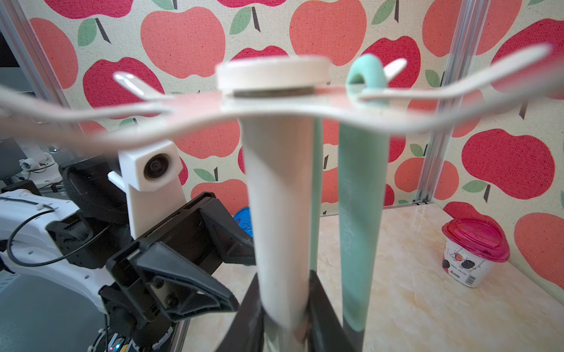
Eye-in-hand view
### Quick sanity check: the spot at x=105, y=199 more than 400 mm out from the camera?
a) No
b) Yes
a

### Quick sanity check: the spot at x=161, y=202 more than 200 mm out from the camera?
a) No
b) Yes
a

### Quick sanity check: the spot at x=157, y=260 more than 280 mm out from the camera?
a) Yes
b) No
b

